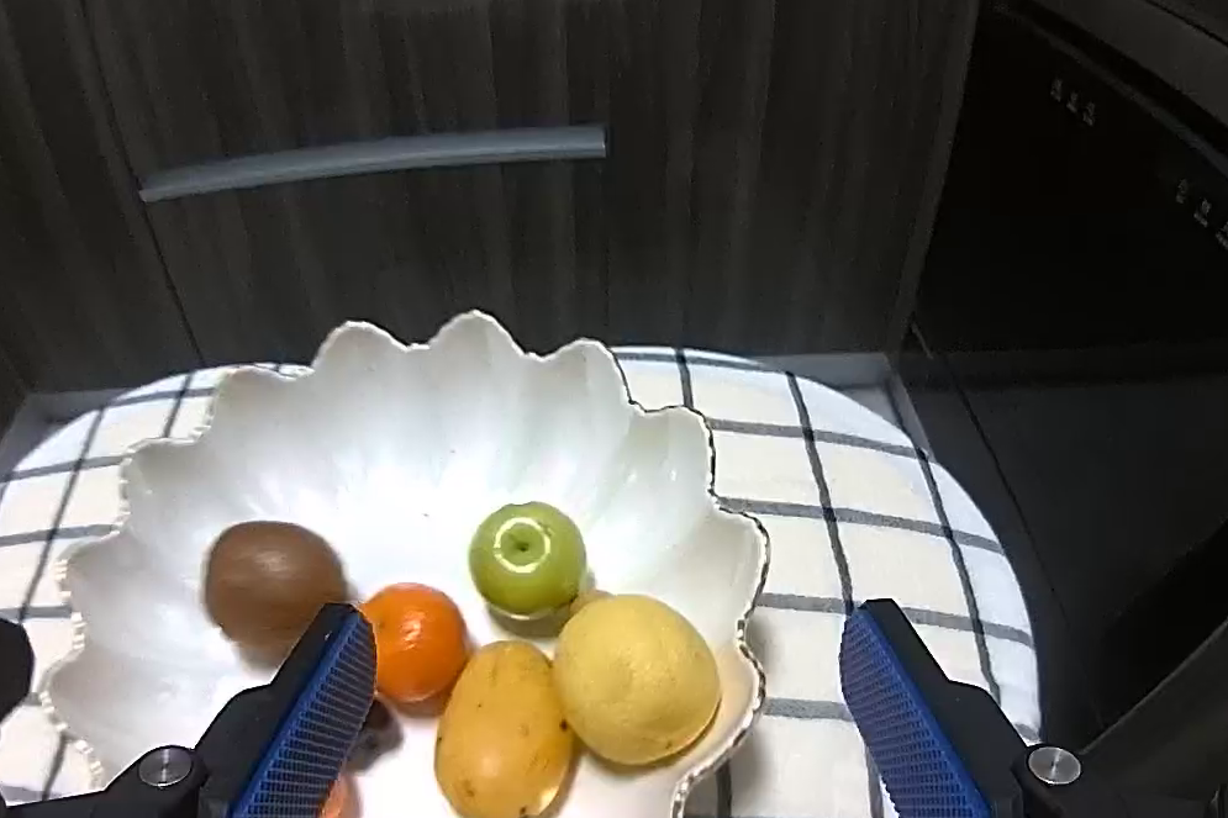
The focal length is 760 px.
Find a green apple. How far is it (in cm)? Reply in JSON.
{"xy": [525, 554], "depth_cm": 29.0}
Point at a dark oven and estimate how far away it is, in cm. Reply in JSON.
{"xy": [1149, 296], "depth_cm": 47.0}
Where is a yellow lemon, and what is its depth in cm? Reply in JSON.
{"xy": [634, 677], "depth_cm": 22.9}
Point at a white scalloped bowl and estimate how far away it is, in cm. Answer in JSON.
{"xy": [398, 421], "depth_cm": 36.4}
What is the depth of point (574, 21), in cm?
71.4
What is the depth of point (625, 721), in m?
0.225
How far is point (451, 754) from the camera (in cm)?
24.1
